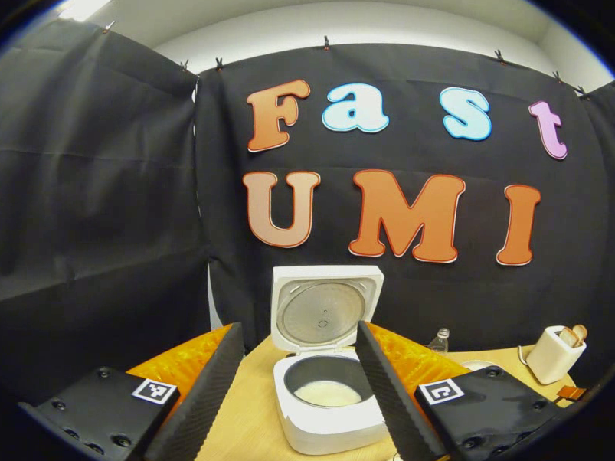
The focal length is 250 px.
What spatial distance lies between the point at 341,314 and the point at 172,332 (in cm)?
73.1

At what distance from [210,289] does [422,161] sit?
107.3 centimetres

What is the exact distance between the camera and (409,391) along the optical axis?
0.235 ft

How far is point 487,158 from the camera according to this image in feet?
2.05

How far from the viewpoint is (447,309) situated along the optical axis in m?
0.72

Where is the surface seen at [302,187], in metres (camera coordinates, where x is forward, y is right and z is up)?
(0.859, -0.016, 0.175)

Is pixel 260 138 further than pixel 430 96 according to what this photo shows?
Yes

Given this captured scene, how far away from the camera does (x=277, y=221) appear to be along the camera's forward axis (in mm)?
919

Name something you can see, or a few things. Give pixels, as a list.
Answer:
- white rice cooker [327, 416]
- toaster [553, 354]

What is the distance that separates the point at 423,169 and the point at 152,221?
97.1 cm

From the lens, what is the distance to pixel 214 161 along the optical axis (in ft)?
3.28

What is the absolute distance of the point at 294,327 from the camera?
51.0cm

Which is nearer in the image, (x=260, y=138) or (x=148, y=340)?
(x=148, y=340)

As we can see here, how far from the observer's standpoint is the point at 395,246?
76.8 centimetres

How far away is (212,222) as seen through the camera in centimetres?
103.3

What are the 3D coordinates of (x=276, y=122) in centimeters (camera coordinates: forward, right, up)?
(87.0, -11.7, 48.4)

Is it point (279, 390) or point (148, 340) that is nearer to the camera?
point (279, 390)

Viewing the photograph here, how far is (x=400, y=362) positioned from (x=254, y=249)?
94.4 cm
